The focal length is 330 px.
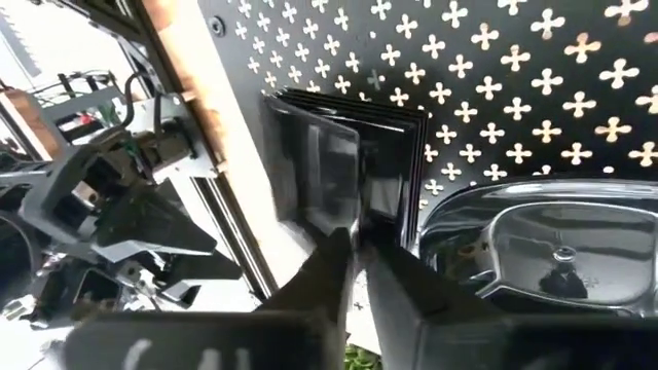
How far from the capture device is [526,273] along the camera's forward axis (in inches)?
4.66

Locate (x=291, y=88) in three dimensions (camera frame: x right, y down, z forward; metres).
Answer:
(-0.018, -0.044, 0.148)

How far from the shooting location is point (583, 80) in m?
0.092

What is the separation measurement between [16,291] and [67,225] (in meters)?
0.087

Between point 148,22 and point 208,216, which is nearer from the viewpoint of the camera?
point 148,22

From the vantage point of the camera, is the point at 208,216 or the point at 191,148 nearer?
the point at 191,148

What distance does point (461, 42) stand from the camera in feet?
0.346

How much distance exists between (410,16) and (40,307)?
308 millimetres

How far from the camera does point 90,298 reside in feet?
0.842

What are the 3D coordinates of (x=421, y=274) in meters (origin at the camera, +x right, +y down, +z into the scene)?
(0.020, 0.019, 0.073)

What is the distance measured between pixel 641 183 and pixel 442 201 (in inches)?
2.34

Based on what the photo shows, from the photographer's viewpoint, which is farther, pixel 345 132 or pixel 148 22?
pixel 148 22

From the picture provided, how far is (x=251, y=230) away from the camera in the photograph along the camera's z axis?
56.3 centimetres

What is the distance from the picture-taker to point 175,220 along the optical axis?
0.846ft

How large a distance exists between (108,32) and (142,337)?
48.6 cm

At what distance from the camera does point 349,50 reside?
0.131 metres

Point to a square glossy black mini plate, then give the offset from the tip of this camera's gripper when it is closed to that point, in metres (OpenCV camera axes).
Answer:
[329, 154], offset (-0.011, -0.032, 0.017)

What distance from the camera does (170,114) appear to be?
0.449 metres
